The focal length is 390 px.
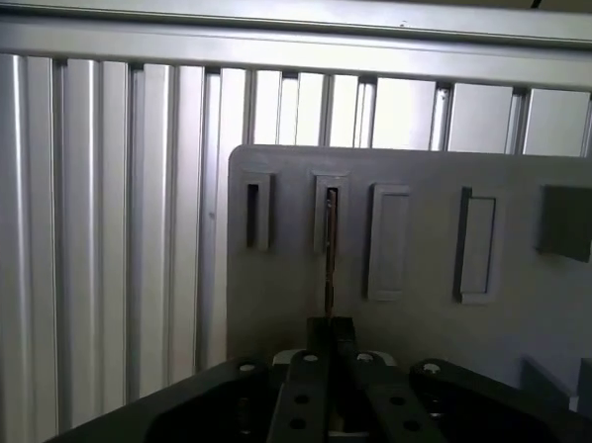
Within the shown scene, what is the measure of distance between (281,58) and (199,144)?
61 mm

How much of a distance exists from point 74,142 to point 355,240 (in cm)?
15.7

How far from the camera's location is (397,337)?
0.21m

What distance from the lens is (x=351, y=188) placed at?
7.72 inches

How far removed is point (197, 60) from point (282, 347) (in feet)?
0.51

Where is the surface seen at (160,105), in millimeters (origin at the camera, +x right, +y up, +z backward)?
(-70, 60, -204)

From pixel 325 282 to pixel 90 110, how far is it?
0.15 meters

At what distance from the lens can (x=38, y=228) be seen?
0.697 feet

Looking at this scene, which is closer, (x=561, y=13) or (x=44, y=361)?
(x=561, y=13)

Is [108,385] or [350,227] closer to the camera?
[350,227]

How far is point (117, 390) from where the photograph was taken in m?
0.22

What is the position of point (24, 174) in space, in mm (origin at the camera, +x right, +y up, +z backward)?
(-146, 25, -209)

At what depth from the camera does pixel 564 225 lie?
7.06 inches

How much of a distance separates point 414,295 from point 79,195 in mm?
186

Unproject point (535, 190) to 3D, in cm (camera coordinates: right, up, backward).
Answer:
(12.1, 1.6, -19.6)

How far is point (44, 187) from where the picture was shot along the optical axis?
0.21 m

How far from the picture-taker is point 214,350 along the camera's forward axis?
0.22 m

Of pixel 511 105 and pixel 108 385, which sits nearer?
pixel 511 105

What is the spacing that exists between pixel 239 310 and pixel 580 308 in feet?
0.60

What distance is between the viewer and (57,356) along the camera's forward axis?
221 millimetres

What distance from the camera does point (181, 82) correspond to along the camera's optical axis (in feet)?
0.66
